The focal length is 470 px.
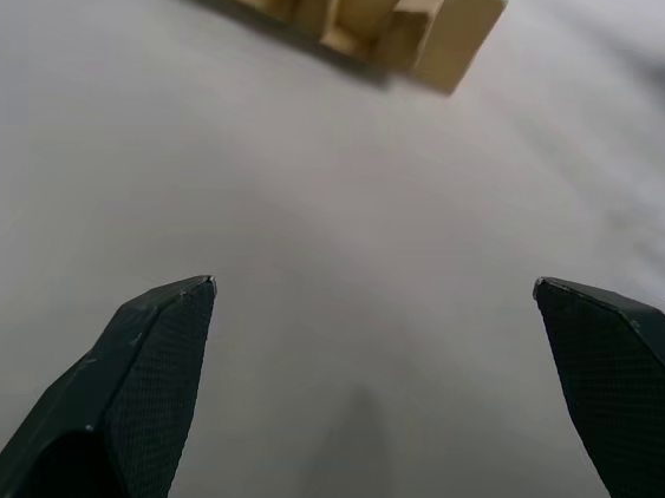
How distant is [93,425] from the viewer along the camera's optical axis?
0.054m

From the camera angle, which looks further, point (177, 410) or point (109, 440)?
point (177, 410)

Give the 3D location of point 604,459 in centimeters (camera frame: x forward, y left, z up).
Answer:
(7.3, -4.4, -3.4)

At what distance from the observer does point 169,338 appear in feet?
0.247

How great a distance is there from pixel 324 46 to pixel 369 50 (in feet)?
0.088

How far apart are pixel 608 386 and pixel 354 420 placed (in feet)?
0.236

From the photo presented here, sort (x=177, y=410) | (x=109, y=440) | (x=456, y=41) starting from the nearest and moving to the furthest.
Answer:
(x=109, y=440) → (x=177, y=410) → (x=456, y=41)

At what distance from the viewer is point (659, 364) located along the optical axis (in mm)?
63

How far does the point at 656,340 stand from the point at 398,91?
0.677 feet

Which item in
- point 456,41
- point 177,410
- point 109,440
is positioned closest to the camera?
point 109,440

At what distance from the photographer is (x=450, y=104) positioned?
9.97 inches

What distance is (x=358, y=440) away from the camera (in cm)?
12.5

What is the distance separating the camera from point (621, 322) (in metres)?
0.071

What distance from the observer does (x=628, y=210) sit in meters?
0.241

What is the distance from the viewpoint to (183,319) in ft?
0.273

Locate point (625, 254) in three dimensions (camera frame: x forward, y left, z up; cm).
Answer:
(21.9, -13.8, -0.3)

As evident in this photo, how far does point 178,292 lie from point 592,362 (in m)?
0.073

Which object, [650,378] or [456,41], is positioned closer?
[650,378]

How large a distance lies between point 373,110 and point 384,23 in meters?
0.043

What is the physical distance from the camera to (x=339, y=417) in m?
0.128

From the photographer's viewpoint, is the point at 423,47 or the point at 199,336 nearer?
the point at 199,336

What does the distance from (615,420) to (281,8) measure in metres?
0.230

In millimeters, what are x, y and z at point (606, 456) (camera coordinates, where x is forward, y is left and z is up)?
(73, -44, -33)
